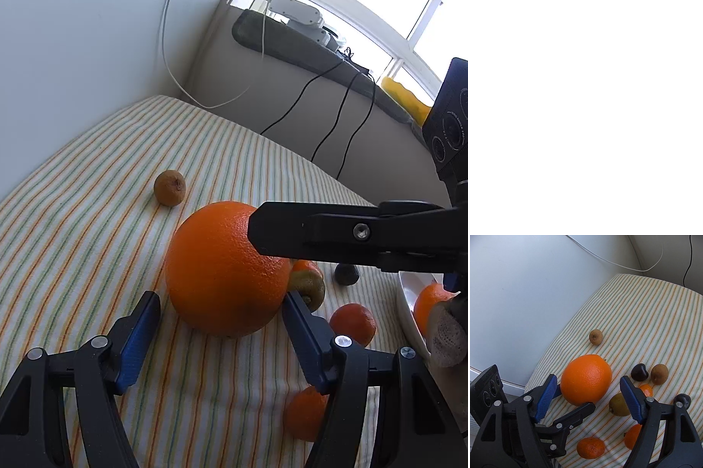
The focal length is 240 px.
Of pixel (55, 76) and pixel (62, 356), the more remote from the camera is pixel (55, 76).
From the viewpoint of this photo, the large orange at pixel (226, 270) is 9.7 centimetres away.
The Euclidean distance from the large orange at pixel (226, 270) to pixel (101, 377) measures 6.4 centimetres.
The striped cloth at pixel (53, 247) lies at roughly 11.0 centimetres from the camera.
